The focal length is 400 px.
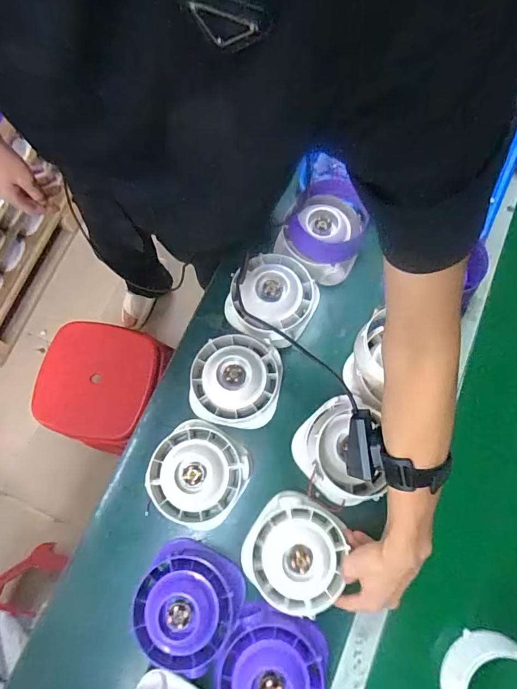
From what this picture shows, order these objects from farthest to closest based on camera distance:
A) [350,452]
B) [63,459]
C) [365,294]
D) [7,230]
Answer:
1. [63,459]
2. [7,230]
3. [365,294]
4. [350,452]

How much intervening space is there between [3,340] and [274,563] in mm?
1236

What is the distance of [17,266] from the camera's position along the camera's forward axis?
4.385 ft

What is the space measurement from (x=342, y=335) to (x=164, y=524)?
1.366 ft

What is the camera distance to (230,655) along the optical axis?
0.508 metres

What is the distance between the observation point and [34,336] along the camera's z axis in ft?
4.753

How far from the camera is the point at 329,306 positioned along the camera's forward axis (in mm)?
669

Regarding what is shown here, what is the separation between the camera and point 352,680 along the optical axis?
1.750ft

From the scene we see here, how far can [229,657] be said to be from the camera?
507 millimetres

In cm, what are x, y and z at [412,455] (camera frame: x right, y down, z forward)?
(13.9, 10.1, 36.5)

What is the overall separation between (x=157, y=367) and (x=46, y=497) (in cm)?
72.7

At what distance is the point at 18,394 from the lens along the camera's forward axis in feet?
4.639

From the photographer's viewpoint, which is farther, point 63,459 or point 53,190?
point 63,459

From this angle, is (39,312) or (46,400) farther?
(39,312)

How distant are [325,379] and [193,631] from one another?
378 mm

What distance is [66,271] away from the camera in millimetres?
1435

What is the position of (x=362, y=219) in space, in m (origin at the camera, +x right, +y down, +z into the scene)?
(0.170, -0.202, 0.655)

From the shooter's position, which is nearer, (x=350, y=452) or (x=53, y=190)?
(x=350, y=452)

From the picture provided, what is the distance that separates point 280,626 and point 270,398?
0.293 meters

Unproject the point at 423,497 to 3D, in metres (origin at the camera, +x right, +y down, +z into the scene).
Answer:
(0.157, 0.146, 0.384)

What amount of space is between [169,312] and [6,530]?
842 mm

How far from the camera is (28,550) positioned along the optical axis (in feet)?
3.987

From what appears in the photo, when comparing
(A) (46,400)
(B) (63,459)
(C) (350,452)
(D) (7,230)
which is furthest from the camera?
(B) (63,459)
